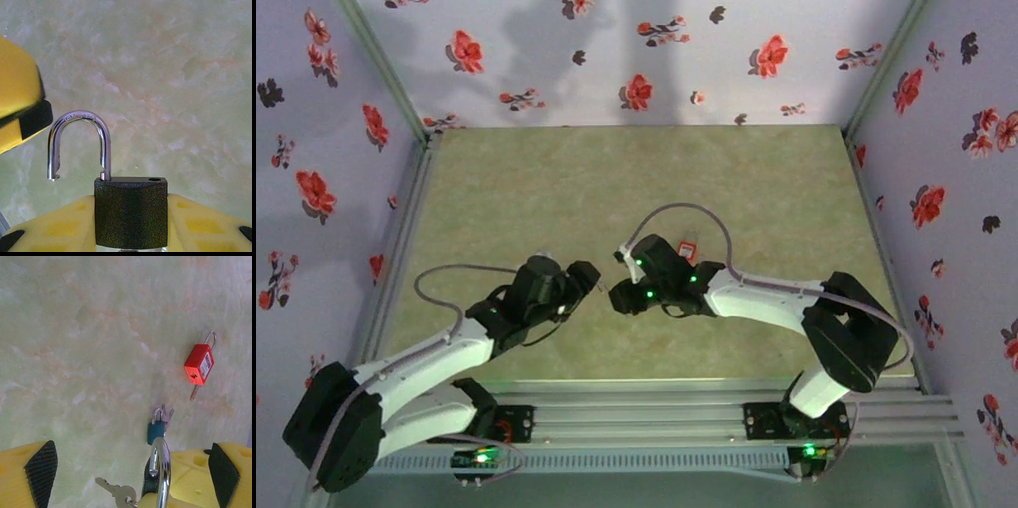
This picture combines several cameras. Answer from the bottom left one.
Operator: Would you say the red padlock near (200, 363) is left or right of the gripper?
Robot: right
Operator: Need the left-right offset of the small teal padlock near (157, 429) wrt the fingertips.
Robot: right 27 mm
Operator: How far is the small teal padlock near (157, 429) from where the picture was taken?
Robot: 268 mm
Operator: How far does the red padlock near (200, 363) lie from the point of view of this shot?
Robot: 308 mm
